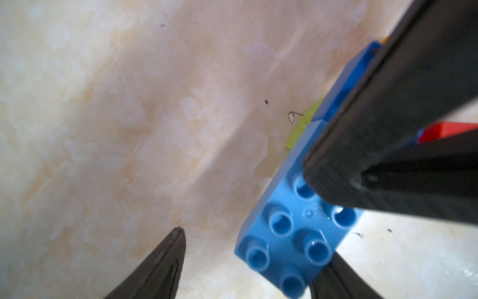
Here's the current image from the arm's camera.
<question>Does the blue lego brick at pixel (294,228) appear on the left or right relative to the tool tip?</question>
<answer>For the blue lego brick at pixel (294,228), it's right.</answer>
